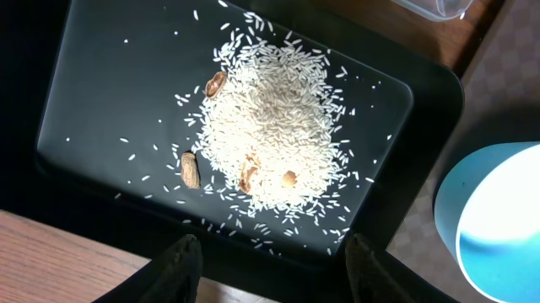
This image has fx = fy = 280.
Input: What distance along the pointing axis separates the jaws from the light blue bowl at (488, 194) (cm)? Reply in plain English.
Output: About 11.1 centimeters, forward only.
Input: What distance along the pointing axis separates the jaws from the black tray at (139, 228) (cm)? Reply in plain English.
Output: About 8.3 centimeters, forward only.
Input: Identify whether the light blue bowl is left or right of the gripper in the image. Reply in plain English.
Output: That's right.
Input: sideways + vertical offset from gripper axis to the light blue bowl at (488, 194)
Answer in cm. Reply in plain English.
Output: It's 17.5 centimeters right and 5.5 centimeters down in the gripper's frame.
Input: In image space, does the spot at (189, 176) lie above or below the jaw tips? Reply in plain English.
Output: The spot at (189, 176) appears above the jaw tips in the picture.
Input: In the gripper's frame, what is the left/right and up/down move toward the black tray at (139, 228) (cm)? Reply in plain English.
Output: The in-plane displacement from the gripper axis to the black tray at (139, 228) amounts to 9.6 centimeters left and 6.6 centimeters down.
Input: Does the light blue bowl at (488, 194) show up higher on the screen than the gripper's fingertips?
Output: Yes.
